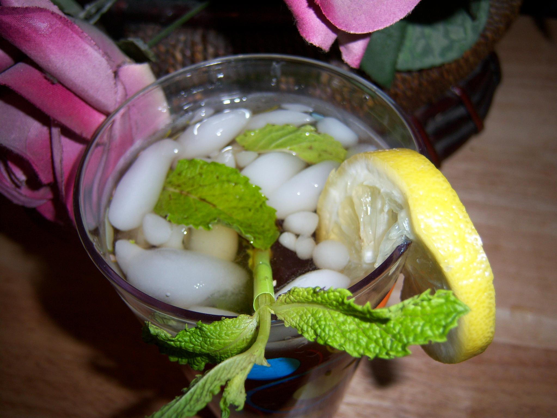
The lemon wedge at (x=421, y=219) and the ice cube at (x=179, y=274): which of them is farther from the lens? The ice cube
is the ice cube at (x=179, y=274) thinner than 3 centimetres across Yep
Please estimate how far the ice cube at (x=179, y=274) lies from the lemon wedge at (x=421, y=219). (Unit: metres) About 0.068 metres
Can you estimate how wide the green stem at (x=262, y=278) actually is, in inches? About 0.2 inches
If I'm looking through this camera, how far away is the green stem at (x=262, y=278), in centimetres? About 15.6 centimetres
